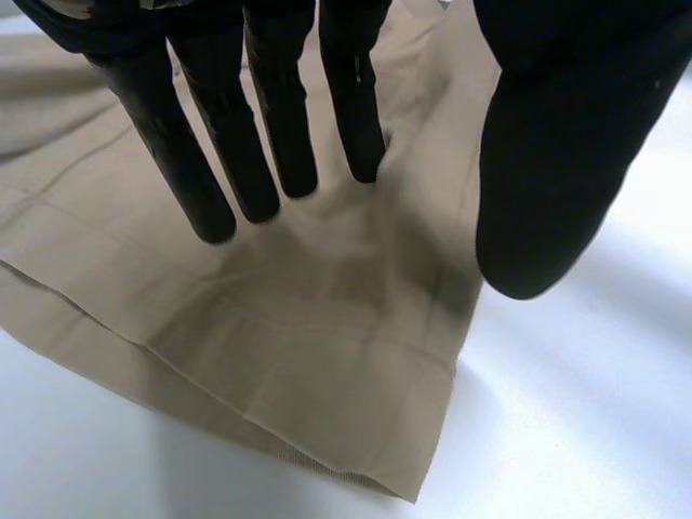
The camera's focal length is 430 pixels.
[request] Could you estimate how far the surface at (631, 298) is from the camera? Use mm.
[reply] 241mm.
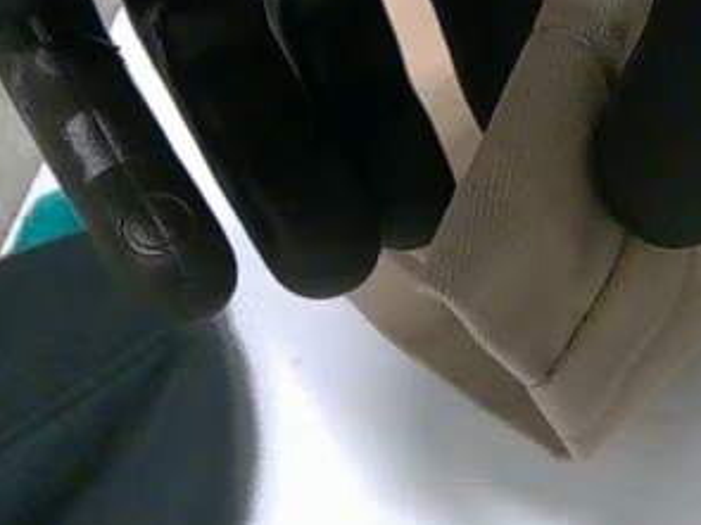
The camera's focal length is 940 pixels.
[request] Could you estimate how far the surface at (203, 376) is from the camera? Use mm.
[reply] 232mm.
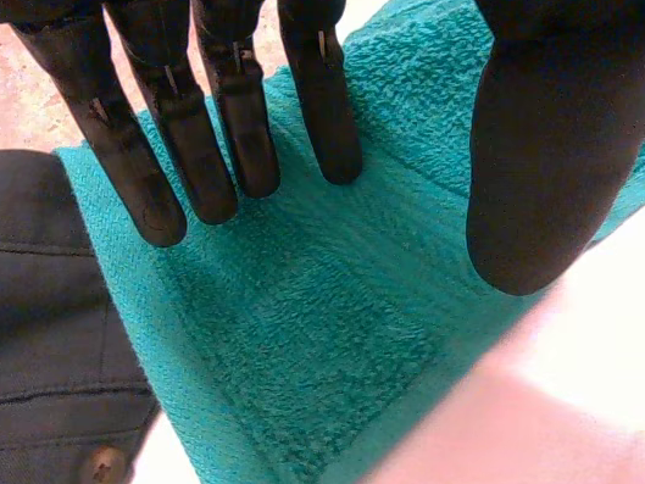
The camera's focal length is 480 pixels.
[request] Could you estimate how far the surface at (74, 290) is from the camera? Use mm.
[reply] 173mm.
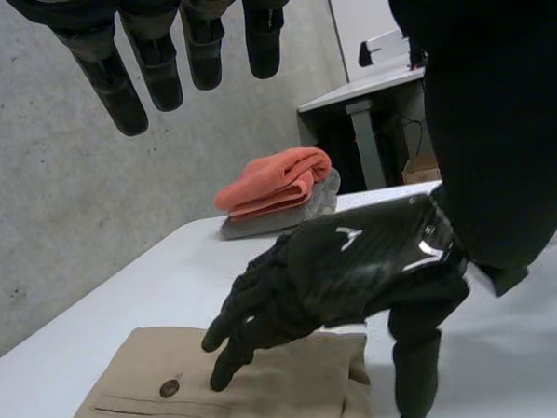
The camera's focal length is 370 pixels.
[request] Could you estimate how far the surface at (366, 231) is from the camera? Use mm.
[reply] 214mm.
